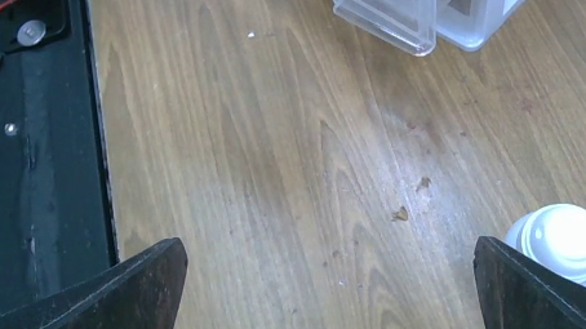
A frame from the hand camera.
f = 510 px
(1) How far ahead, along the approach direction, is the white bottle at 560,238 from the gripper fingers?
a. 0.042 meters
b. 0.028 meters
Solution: b
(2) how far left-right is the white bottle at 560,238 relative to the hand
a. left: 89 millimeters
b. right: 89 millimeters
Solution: b
